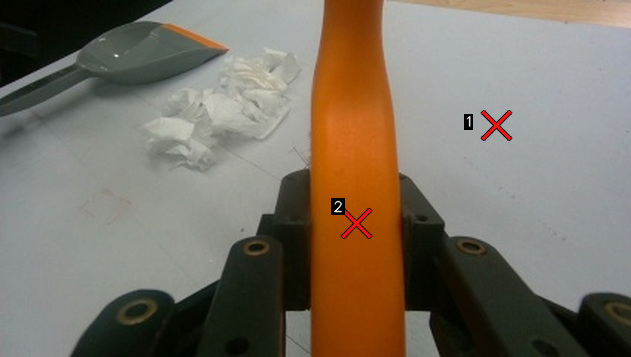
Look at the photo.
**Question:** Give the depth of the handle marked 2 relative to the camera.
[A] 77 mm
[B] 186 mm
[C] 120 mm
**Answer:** A

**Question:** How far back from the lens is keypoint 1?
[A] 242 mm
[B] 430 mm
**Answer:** A

